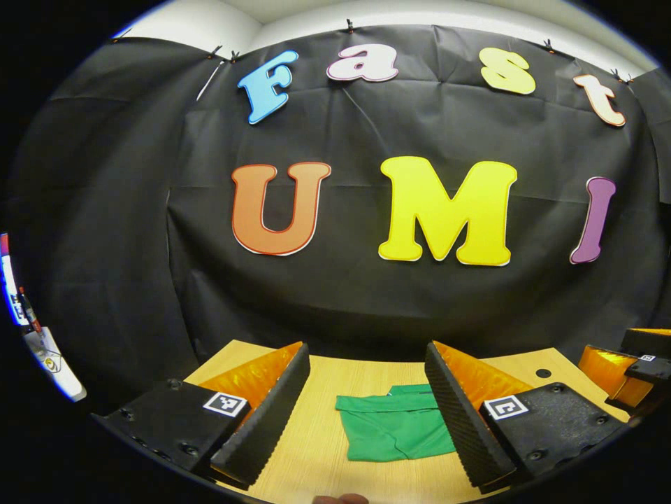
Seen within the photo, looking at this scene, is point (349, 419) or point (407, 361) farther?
point (407, 361)

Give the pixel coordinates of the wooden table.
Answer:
(321, 455)

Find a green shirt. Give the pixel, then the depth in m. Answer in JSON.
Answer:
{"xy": [394, 424], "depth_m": 0.315}

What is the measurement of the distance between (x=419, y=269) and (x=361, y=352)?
0.32 metres

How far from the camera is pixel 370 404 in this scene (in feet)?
1.27

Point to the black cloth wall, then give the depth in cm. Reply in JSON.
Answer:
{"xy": [418, 301], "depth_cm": 51.6}

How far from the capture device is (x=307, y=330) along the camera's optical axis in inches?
23.31

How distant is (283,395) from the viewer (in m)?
0.09

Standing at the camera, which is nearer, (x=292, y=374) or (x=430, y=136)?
(x=292, y=374)

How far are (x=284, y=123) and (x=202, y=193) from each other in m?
0.33

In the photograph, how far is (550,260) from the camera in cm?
41.2

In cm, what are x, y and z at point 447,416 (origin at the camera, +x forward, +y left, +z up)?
(6.9, -4.8, -8.9)

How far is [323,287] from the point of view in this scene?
21.88 inches

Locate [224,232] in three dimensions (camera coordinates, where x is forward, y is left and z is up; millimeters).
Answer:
(584, 320, 64)

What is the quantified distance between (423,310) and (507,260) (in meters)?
0.27

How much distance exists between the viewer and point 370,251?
0.52 m

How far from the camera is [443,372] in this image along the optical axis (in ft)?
0.30

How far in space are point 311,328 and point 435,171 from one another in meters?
0.56

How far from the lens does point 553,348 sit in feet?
1.36
